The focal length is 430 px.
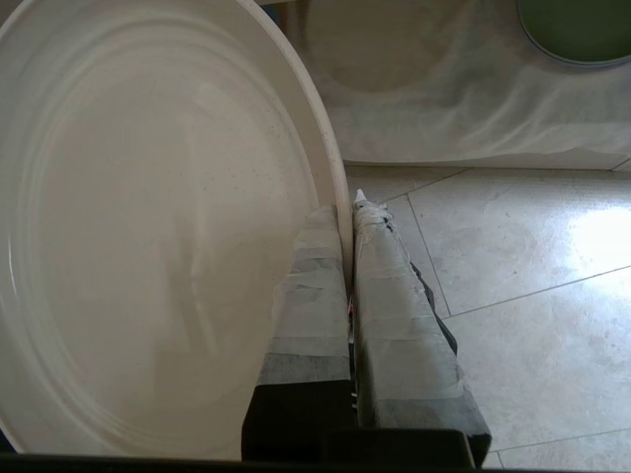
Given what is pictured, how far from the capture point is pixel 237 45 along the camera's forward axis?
5.95 inches

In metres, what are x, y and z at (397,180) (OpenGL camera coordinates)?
(0.211, 0.144, -1.101)

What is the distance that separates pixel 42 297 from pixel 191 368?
7.9 centimetres

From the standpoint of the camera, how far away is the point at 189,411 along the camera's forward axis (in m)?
0.179

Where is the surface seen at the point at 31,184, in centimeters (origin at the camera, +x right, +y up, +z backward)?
(-13.0, 2.4, -19.1)

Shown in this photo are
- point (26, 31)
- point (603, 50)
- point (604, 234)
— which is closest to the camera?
point (26, 31)

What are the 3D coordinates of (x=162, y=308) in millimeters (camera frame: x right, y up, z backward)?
(-67, -32, -185)

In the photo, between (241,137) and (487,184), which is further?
(487,184)

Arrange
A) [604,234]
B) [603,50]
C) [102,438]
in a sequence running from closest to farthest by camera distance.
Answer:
1. [102,438]
2. [603,50]
3. [604,234]

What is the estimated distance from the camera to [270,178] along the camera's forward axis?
160 millimetres

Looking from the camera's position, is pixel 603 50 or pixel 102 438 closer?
pixel 102 438

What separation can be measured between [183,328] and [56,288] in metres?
0.065

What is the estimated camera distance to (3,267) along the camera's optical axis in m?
0.192

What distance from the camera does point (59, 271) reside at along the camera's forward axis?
0.634ft

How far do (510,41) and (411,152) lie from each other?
0.259m

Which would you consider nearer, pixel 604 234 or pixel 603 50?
pixel 603 50

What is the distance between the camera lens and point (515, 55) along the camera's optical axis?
0.570 meters

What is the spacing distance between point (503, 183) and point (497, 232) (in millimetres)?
116

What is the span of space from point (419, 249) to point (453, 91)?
522 mm

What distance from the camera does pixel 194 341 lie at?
18.1cm

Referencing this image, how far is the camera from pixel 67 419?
0.604ft

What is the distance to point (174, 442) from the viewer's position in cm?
17.6
